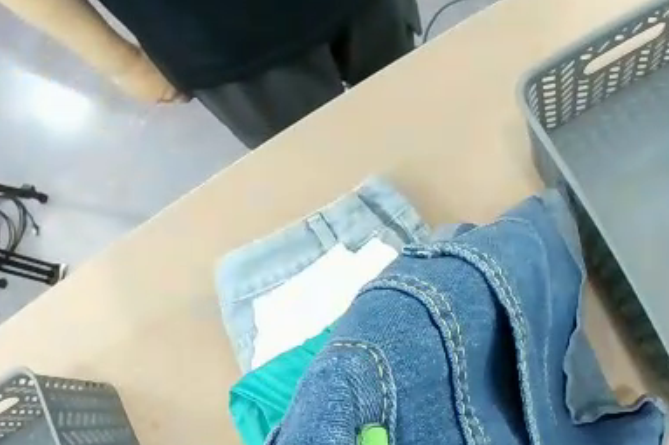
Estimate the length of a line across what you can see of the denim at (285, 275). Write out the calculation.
Physical size: about 18.7 cm
Endpoints: (224, 321), (398, 192)
Size in the image = sqrt((398 - 224)^2 + (321 - 192)^2) = 217 px
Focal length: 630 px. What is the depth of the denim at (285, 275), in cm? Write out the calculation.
Distance from the camera = focal length * physical size / size in the image = 630 * 18.7 / 217 = 54.3 cm
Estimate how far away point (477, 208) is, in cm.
53.4
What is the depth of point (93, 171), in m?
1.78
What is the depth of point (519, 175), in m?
0.53
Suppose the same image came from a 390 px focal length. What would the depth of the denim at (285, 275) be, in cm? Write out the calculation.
Distance from the camera = focal length * physical size / size in the image = 390 * 18.7 / 217 = 33.6 cm
